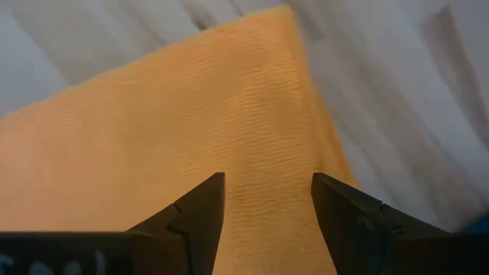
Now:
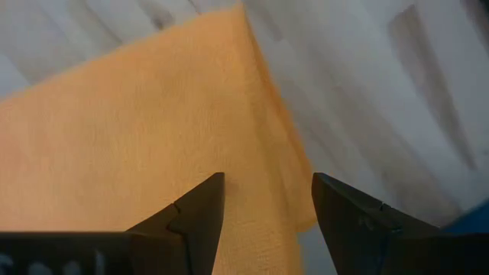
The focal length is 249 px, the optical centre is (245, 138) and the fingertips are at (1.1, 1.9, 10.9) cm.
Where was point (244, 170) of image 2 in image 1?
[279, 170]
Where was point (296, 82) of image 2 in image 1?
[334, 82]
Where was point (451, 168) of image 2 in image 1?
[478, 163]
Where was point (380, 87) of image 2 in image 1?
[414, 87]
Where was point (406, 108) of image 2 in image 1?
[438, 108]
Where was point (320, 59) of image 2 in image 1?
[358, 59]
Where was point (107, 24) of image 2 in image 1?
[149, 24]
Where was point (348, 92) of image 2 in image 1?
[384, 91]
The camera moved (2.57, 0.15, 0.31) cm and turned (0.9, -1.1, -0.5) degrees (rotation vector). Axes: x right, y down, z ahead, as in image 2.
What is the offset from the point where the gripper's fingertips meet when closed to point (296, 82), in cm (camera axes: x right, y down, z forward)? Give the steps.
In image 1: (334, 82)
Lens distortion: small
With the camera's turn undone = (334, 82) rotated by (-0.9, 1.1, 0.5) degrees = (340, 87)
Parallax in x = 340 - 296 = 44 px
Pixels from centre = 340 - 245 = 95 px
Depth = (focal length × move right - pixels from centre × move ahead) / parallax = (249 × 2.57 - 95 × 0.31) / 44 = (639.93 - 29.45) / 44 = 610.48 / 44 = 13.9 cm
Right of the camera = (x - centre x) × depth / focal length = (296 - 245) × 13.9 / 249 = 2.8 cm
Down from the camera = (y - centre y) × depth / focal length = (82 - 138) × 13.9 / 249 = -3.1 cm
Offset = (right, down, depth) - fingertips = (2.8, -3.1, 13.9) - (1.1, 1.9, 10.9) = (1.7, -5.0, 3.0) cm
Between the fingers? no
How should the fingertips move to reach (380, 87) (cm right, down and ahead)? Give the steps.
In image 1: (414, 87)
Lens distortion: small
With the camera's turn undone = (414, 87) rotated by (-0.9, 1.1, 0.5) degrees = (421, 92)
Parallax in x = 421 - 380 = 41 px
Pixels from centre = 421 - 245 = 176 px
Depth = (focal length × move right - pixels from centre × move ahead) / parallax = (249 × 2.57 - 176 × 0.31) / 41 = (639.93 - 54.56) / 41 = 585.37 / 41 = 14.3 cm
Right of the camera = (x - centre x) × depth / focal length = (380 - 245) × 14.3 / 249 = 7.8 cm
Down from the camera = (y - centre y) × depth / focal length = (87 - 138) × 14.3 / 249 = -2.9 cm
Offset = (right, down, depth) - fingertips = (7.8, -2.9, 14.3) - (1.1, 1.9, 10.9) = (6.7, -4.8, 3.4) cm
Between the fingers? no
